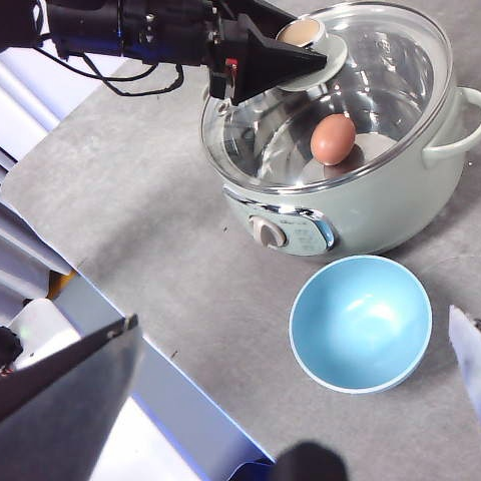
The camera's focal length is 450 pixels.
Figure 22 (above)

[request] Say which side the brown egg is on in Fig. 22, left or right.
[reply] right
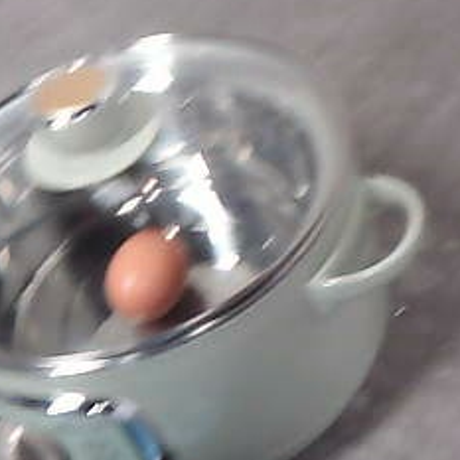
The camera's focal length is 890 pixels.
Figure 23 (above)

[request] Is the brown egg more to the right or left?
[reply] left
